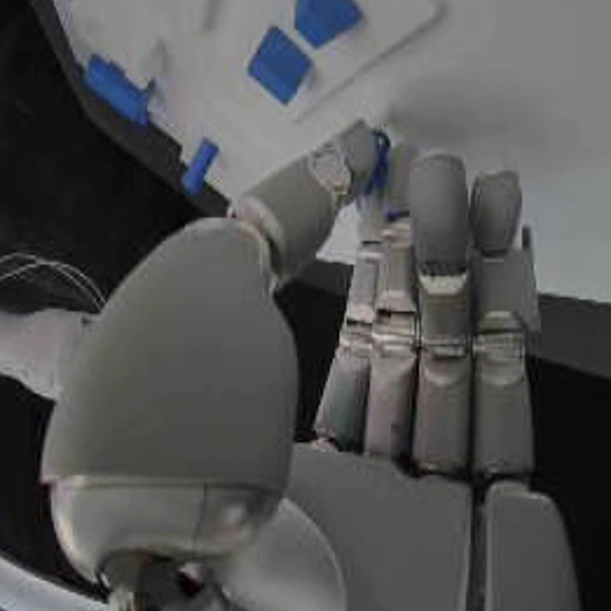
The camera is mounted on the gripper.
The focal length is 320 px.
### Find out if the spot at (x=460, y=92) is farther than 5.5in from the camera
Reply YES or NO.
NO.

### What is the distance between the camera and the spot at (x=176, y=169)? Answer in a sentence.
I'd estimate 20.0in.

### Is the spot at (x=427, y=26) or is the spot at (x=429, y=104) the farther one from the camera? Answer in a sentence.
The spot at (x=429, y=104), it's more distant.

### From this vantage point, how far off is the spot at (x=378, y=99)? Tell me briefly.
Somewhere near 5.0in.

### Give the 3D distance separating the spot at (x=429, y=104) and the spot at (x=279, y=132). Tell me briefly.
Close to 4.2in.

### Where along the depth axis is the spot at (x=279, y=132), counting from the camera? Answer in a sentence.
It's 7.6in away.

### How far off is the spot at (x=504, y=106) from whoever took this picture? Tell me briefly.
3.7in, roughly.

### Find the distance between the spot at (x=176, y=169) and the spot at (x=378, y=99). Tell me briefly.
18.6in or so.

